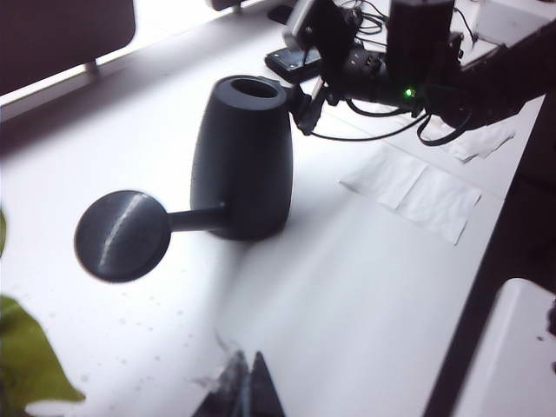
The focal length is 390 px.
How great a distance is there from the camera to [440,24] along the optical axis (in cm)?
37.3

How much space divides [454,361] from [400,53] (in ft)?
1.084

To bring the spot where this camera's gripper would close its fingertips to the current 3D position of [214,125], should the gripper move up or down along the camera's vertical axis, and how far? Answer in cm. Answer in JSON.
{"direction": "up", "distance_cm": 12.6}

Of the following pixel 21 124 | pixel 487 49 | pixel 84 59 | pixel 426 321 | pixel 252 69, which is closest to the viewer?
pixel 426 321

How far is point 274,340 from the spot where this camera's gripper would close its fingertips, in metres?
0.339

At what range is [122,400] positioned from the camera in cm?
36.2

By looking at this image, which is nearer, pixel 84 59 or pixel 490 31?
pixel 84 59

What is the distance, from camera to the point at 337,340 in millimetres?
427

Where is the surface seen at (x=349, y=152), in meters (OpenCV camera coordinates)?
(0.106, -0.094, 0.649)

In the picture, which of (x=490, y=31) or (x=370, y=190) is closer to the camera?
(x=370, y=190)

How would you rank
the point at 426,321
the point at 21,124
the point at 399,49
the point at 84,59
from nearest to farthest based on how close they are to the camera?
the point at 399,49, the point at 426,321, the point at 21,124, the point at 84,59

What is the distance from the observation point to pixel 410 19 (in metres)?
0.372

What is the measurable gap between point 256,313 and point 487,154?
20.18 inches

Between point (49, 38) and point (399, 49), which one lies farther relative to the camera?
point (49, 38)

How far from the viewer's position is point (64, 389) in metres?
0.184

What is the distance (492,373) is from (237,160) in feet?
1.176

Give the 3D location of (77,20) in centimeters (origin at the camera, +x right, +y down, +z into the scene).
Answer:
(-32.2, -29.4, 61.4)

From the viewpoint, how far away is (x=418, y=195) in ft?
1.970

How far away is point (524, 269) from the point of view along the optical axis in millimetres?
1504

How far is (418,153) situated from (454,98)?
0.295 m

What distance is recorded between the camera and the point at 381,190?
0.597 meters

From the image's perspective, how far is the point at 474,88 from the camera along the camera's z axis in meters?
0.374

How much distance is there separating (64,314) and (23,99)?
405mm

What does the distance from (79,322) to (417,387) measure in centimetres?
35.1

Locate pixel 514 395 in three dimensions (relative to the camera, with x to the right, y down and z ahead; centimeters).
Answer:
(24.0, 19.5, 41.4)

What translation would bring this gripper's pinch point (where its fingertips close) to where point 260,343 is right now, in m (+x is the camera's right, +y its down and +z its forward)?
(-0.017, 0.103, 0.320)

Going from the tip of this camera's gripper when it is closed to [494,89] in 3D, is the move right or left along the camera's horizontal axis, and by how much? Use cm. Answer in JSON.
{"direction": "right", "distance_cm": 20.2}
